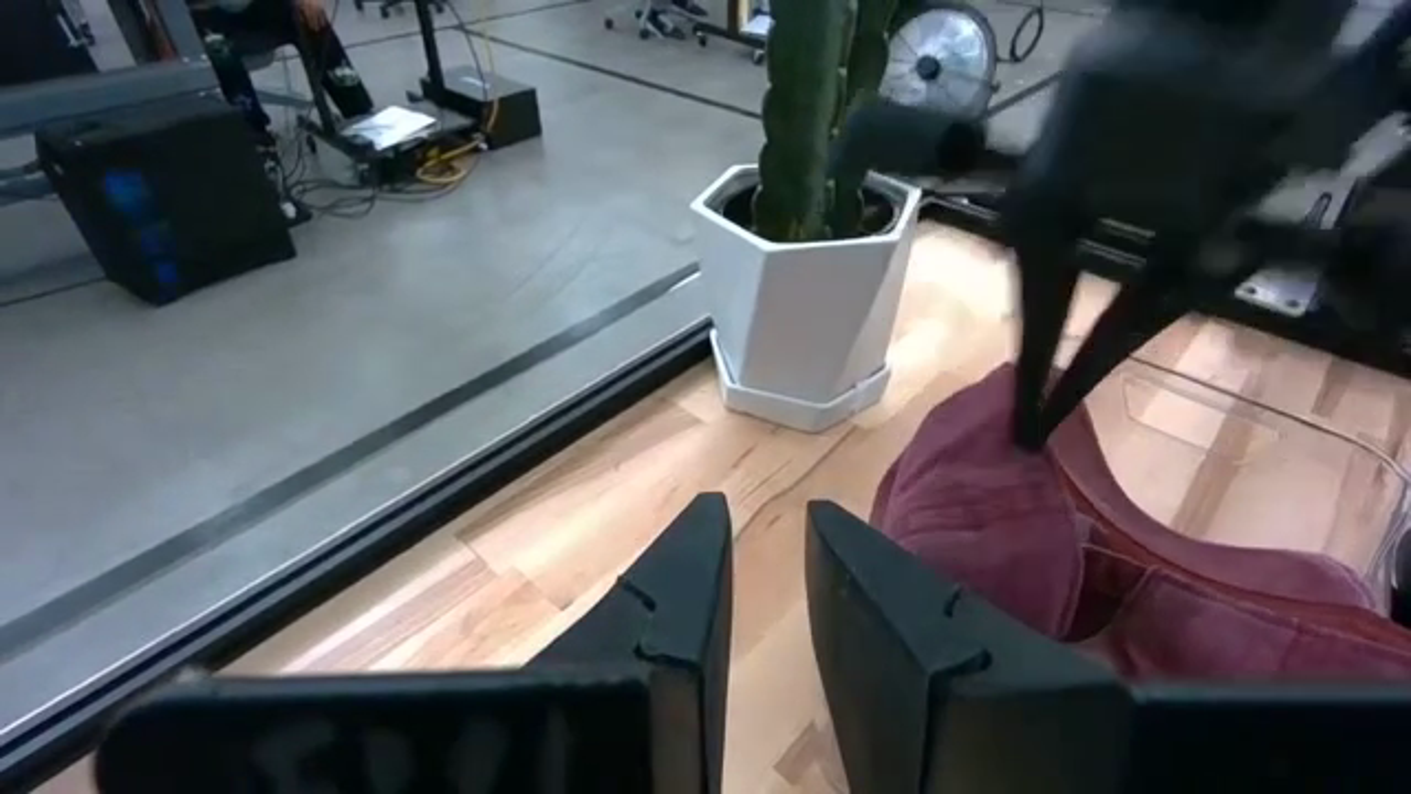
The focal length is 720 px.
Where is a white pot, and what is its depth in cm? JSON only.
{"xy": [805, 290], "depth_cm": 42.3}
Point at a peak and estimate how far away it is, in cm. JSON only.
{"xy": [966, 490], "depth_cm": 28.2}
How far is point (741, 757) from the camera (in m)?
0.33
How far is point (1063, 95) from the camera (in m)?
0.17
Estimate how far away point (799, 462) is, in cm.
47.7
